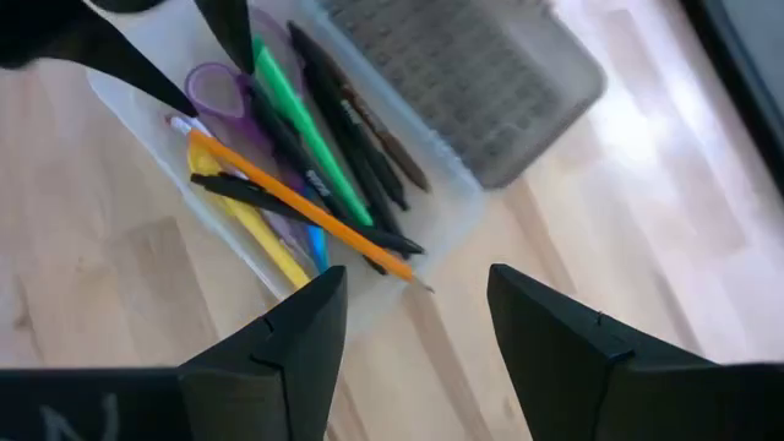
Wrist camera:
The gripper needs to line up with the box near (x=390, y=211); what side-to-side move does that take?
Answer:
left 1.1 centimeters
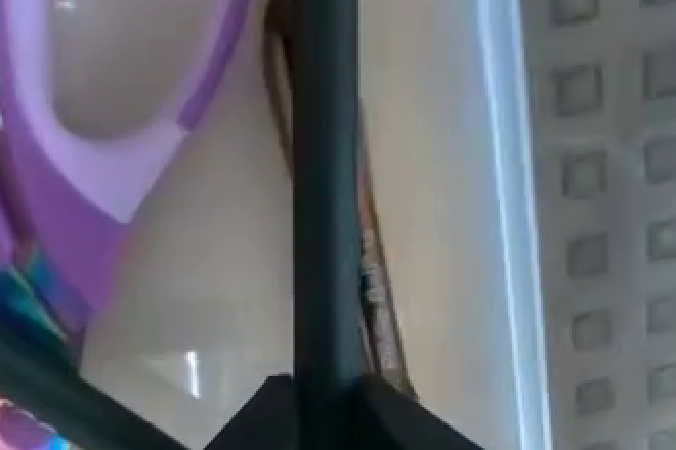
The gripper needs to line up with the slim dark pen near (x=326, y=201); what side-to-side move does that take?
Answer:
left 0.3 centimeters
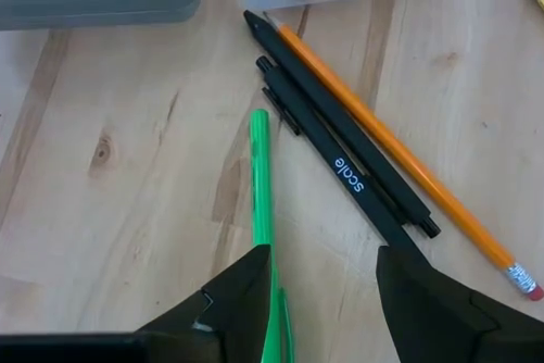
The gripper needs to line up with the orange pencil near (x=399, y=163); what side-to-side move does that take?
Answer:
right 4.2 centimeters
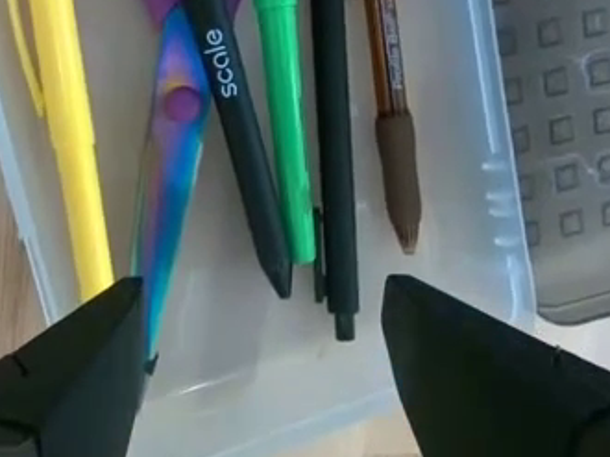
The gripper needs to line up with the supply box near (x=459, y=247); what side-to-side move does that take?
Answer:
right 7.1 centimeters
